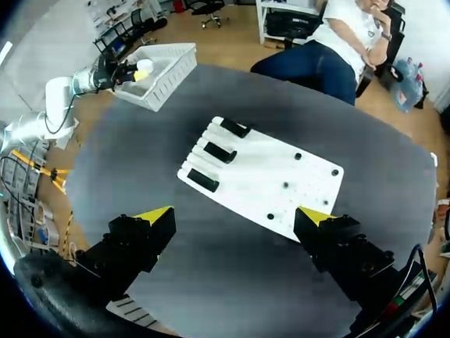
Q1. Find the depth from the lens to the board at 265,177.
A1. 29.5 cm

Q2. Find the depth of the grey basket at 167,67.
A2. 37.4 cm

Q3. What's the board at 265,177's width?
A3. 15.9 cm

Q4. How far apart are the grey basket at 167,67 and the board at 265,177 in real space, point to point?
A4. 37.3 cm

